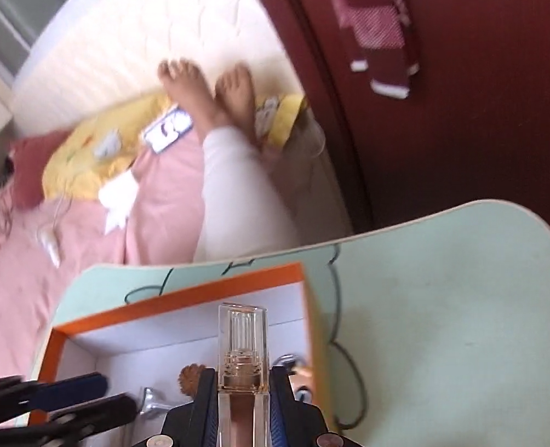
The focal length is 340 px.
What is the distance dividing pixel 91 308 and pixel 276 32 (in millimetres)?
587

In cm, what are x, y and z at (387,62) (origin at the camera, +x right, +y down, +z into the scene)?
(17.7, -25.8, 47.0)

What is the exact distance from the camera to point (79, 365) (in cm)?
26.3

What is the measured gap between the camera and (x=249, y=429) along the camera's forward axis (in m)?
0.099

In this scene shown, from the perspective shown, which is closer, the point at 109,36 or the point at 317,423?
the point at 317,423

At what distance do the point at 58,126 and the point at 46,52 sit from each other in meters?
0.530

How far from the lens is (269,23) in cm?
59.8

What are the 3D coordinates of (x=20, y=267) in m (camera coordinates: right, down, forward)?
(-0.798, 0.099, 0.843)

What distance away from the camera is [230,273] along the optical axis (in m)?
0.315

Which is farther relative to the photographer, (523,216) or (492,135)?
(492,135)

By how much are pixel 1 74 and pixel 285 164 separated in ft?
5.763

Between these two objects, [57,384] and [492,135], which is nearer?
[57,384]

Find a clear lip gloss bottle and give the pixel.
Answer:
(242, 439)

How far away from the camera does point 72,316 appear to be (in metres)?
0.360

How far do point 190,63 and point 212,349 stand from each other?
0.546 metres

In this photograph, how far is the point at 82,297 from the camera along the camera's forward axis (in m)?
0.379

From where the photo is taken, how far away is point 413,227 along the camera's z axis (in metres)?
0.284

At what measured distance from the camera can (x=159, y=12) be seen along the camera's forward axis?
0.669 metres
